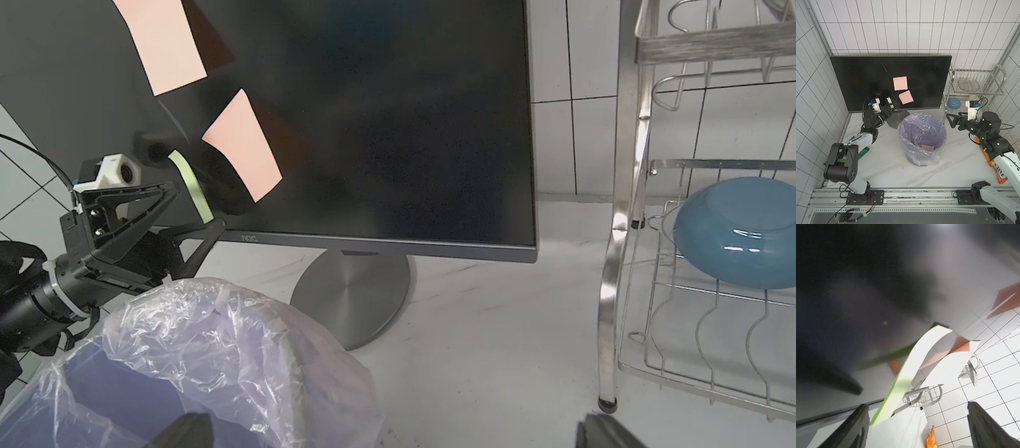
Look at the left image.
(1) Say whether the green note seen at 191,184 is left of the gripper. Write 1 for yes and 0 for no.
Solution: 1
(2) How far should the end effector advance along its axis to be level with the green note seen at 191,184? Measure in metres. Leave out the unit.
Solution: 0.325
